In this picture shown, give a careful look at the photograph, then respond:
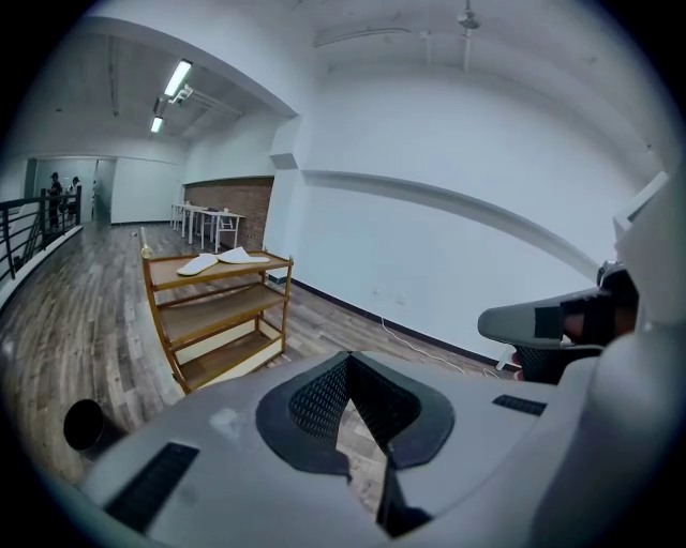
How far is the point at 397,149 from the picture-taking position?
50.20 inches

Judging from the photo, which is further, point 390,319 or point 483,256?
point 390,319

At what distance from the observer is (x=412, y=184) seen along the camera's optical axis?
136.4 cm

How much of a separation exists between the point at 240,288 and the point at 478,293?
6.435 ft

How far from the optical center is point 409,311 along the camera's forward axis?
63.89 inches

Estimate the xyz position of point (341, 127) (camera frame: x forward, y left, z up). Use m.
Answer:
(1.437, 0.053, 1.611)

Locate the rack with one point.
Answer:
(159, 297)

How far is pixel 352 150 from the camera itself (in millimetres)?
1446

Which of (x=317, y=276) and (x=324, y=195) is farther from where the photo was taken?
(x=317, y=276)

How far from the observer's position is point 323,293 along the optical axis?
2026 mm

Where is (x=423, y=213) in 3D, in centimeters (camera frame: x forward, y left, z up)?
(142.0, -74.0, 57.9)

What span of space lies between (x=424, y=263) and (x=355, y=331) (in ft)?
3.102

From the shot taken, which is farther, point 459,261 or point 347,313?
point 347,313

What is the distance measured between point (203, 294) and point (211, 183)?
4.080m

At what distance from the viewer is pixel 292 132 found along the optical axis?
148.7cm

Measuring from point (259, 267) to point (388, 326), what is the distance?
1.487 meters

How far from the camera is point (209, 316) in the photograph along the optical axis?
22.99 inches

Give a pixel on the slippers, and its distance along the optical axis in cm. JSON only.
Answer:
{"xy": [197, 264], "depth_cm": 53.6}

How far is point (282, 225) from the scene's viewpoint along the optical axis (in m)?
1.917
